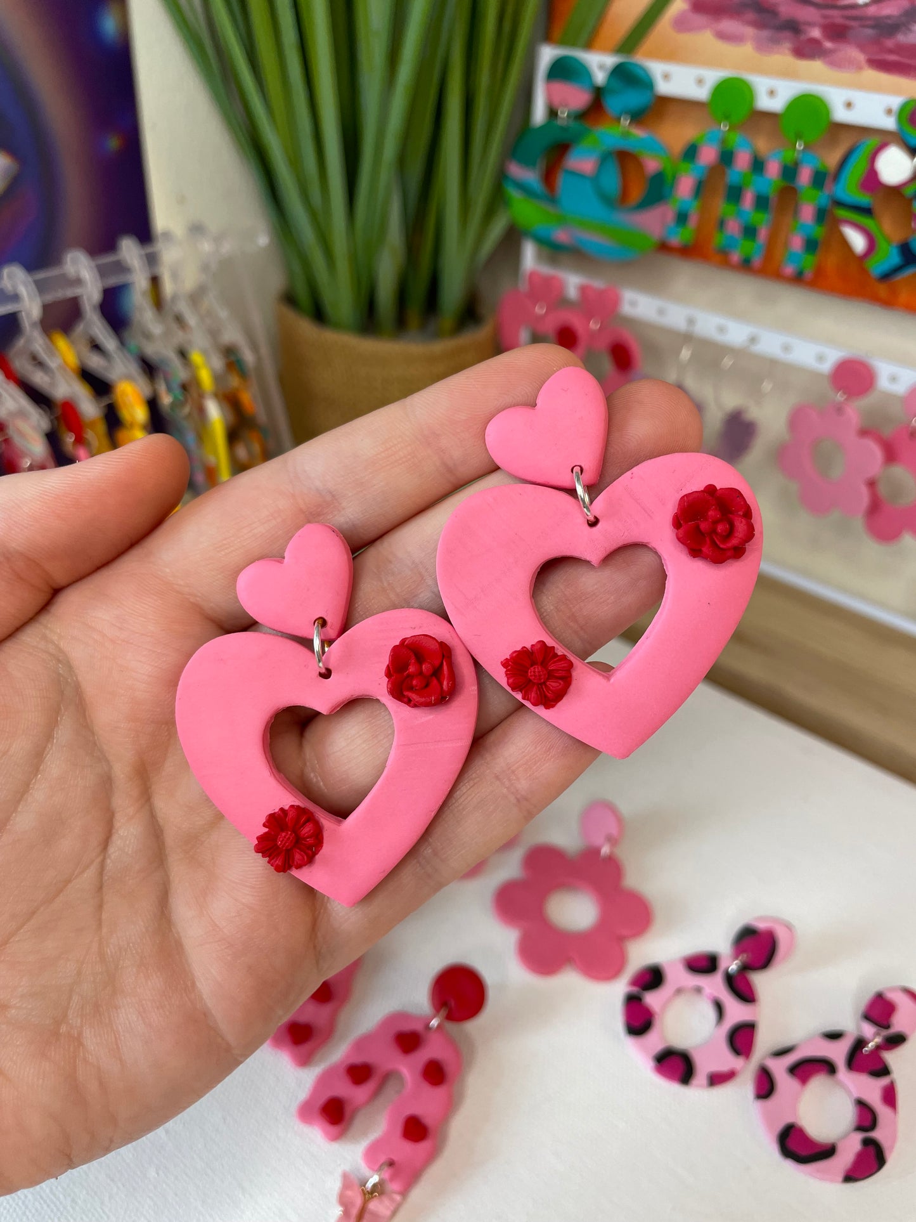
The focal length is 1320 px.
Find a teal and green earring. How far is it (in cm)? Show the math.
Position in the image: (712, 155)
Endpoints: (684, 246), (743, 77)
Size in pixels = √((743 − 684)² + (246 − 77)²) = 179 px
Physical size ≈ 5.0 cm
Depth = focal length × physical size ÷ size in pixels = 1320 × 5.0 ÷ 179 = 36.9 cm
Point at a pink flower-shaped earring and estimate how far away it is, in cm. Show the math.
Position in the image: (586, 879)
Endpoints: (553, 974), (606, 802)
Size in pixels = √((606 − 553)² + (974 − 802)²) = 180 px
Physical size ≈ 4.5 cm
Depth = focal length × physical size ÷ size in pixels = 1320 × 4.5 ÷ 180 = 33.0 cm
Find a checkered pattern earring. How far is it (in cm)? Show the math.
Position in the image: (768, 188)
Endpoints: (759, 267), (812, 93)
Size in pixels = √((812 − 759)² + (267 − 93)²) = 182 px
Physical size ≈ 5.0 cm
Depth = focal length × physical size ÷ size in pixels = 1320 × 5.0 ÷ 182 = 36.3 cm
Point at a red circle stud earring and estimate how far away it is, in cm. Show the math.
Position in the image: (418, 1073)
Endpoints: (364, 1161), (469, 968)
Size in pixels = √((469 − 364)² + (1161 − 968)²) = 220 px
Physical size ≈ 4.9 cm
Depth = focal length × physical size ÷ size in pixels = 1320 × 4.9 ÷ 220 = 29.4 cm
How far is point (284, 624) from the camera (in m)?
0.290
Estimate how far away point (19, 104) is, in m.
0.357
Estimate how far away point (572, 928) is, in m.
0.327
